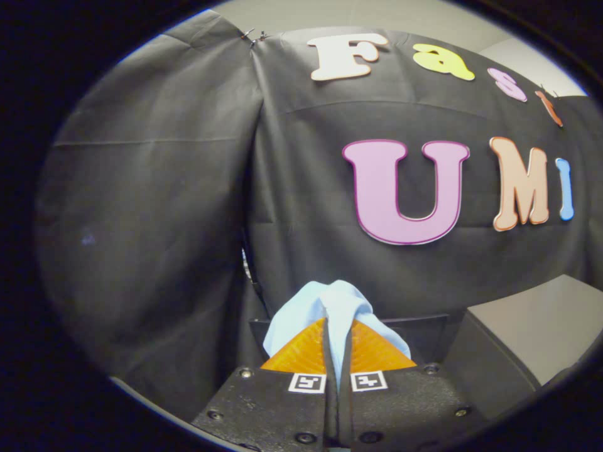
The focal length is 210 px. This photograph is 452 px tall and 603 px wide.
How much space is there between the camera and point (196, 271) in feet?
1.150

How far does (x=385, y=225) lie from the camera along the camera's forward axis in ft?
1.578

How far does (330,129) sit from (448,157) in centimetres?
30.7

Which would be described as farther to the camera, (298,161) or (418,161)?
(298,161)

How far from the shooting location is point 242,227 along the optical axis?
0.499 metres

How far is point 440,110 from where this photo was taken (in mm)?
366

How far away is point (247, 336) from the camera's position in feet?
1.512

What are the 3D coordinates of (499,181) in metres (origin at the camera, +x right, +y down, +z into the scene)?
(0.520, -0.151, 0.349)

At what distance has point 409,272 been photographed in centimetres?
48.4

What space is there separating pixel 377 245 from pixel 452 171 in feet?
0.975

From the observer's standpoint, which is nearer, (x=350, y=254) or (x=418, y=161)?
(x=418, y=161)

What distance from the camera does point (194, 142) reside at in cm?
33.0

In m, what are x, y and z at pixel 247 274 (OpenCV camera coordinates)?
(-0.149, 0.143, 0.526)

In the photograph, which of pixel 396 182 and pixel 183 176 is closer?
pixel 183 176

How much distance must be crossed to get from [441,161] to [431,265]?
1.040 feet

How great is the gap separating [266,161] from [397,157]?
1.059ft

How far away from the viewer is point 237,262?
1.577ft

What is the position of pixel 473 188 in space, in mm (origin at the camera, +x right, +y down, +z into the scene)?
(430, -119, 384)

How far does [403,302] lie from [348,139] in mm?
536

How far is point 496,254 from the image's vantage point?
392mm

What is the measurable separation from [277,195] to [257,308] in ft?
1.150
